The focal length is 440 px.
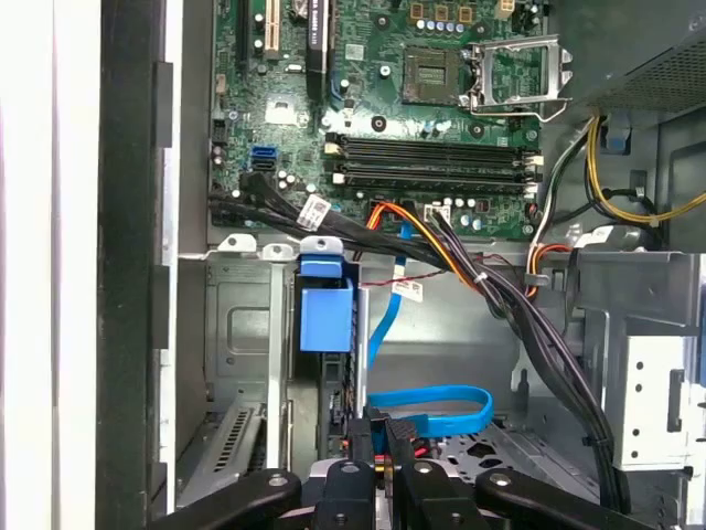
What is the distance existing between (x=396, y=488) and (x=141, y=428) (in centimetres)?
10.1

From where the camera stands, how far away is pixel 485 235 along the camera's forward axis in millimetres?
340

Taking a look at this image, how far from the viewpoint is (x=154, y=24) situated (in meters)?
0.159

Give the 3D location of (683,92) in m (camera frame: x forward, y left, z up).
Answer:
(0.279, -0.215, 0.116)

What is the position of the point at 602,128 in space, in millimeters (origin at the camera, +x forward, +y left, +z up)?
(350, -203, 115)

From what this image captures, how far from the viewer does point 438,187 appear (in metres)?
0.319

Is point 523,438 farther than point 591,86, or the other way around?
point 523,438

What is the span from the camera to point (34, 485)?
0.502 ft

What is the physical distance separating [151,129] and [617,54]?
26.9 centimetres

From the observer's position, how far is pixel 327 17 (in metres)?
0.250

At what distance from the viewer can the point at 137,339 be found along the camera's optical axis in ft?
0.527

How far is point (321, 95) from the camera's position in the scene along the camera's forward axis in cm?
28.6

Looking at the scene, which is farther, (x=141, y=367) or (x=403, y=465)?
(x=141, y=367)

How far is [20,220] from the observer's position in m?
0.149

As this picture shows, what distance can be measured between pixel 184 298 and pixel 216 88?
15.3 centimetres

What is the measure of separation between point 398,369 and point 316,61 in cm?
23.1

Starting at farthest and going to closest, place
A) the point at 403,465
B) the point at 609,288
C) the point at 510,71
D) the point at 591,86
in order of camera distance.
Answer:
the point at 510,71 > the point at 591,86 > the point at 609,288 > the point at 403,465

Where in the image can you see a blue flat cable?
(450, 425)
